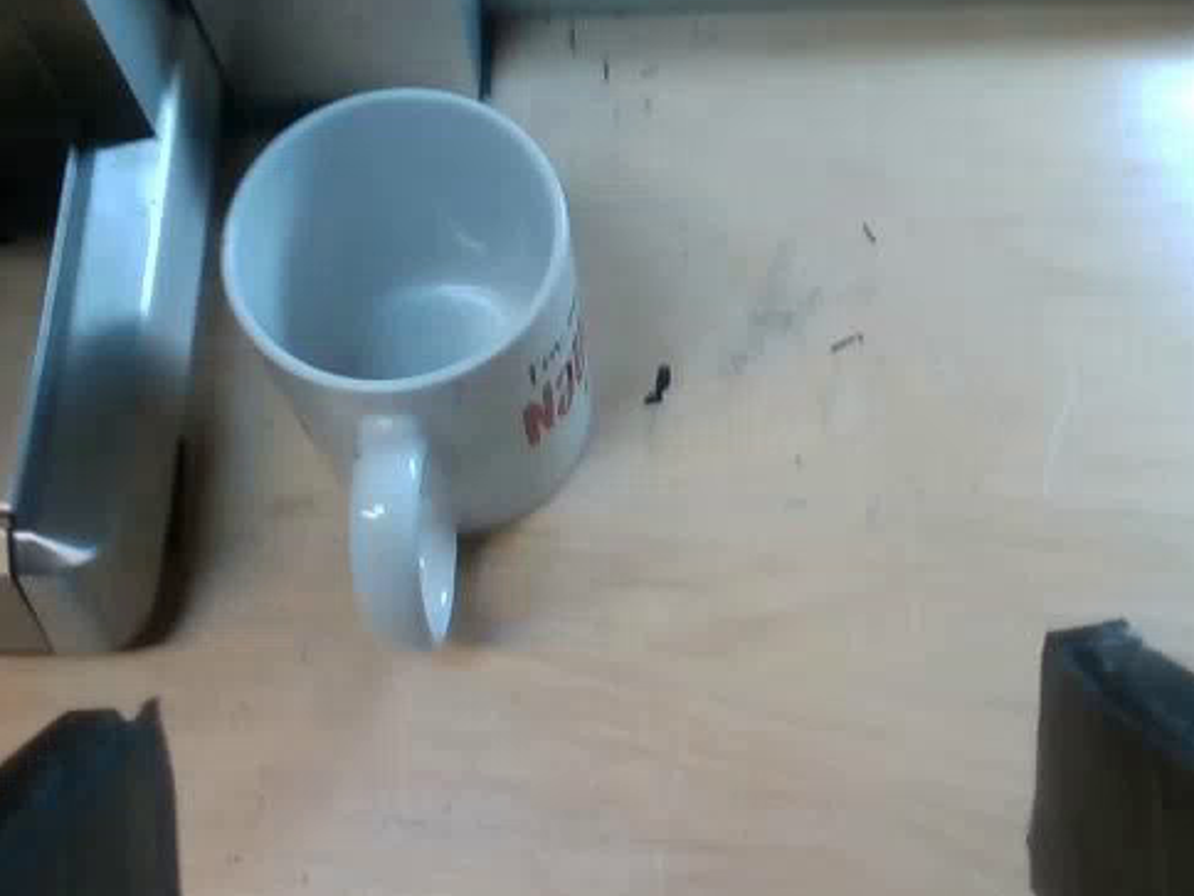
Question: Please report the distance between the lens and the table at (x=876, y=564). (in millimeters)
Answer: 408 millimeters.

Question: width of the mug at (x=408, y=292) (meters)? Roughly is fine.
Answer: 0.07 meters.

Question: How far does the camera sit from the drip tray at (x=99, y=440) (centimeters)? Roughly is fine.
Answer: 38 centimeters.

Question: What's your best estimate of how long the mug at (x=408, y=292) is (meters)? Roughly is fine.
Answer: 0.12 meters.

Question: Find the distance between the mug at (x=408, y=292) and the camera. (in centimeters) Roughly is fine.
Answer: 43 centimeters.

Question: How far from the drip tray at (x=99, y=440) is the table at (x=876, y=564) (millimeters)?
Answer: 206 millimeters.

